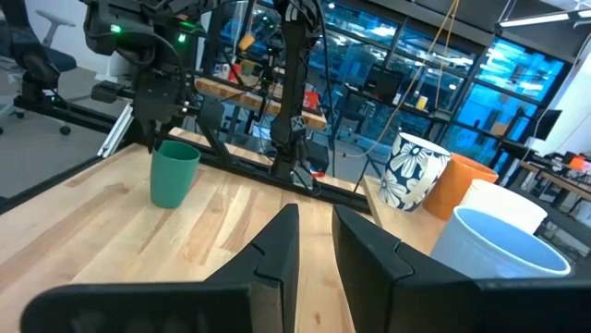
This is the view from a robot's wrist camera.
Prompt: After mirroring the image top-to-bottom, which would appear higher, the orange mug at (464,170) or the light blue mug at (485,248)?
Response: the light blue mug

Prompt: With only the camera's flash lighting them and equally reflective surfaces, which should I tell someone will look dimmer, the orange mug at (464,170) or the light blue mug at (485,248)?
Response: the orange mug

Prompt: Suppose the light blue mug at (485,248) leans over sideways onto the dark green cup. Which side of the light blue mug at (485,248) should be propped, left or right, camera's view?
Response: left

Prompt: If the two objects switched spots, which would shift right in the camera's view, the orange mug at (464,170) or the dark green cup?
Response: the dark green cup

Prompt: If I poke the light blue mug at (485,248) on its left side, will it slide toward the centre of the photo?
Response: no

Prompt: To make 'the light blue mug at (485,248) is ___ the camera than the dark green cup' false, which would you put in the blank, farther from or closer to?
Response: farther from

